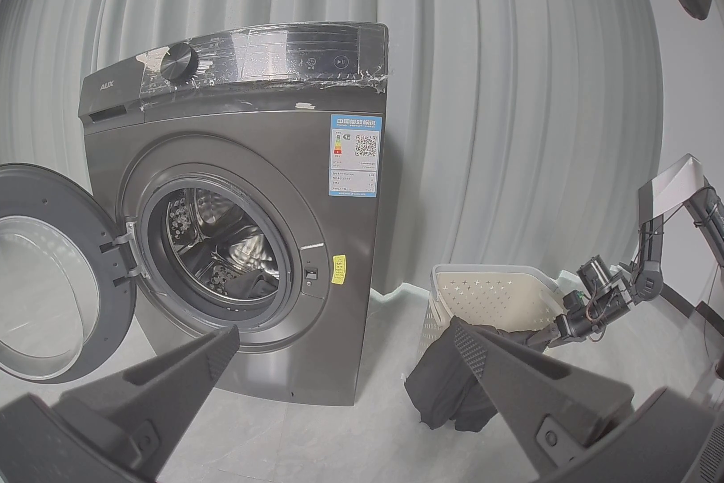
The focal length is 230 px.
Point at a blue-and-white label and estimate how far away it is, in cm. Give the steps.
Position in the image: (355, 157)
Opposite edges: (353, 196), (356, 115)
Size in the image = √((356 − 353)² + (196 − 115)²) = 81 px
Real size ≈ 10.9 cm
Distance from the camera = focal length × real size ÷ size in the image = 230 × 10.9 ÷ 81 = 31.0 cm
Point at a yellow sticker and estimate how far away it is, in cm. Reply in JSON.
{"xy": [340, 267], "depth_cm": 36.1}
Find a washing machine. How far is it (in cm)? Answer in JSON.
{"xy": [262, 369], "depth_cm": 46.5}
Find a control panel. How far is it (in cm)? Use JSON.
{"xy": [290, 59], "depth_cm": 25.9}
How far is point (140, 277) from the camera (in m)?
0.406
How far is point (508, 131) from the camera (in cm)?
76.6
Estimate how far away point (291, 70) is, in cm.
26.1
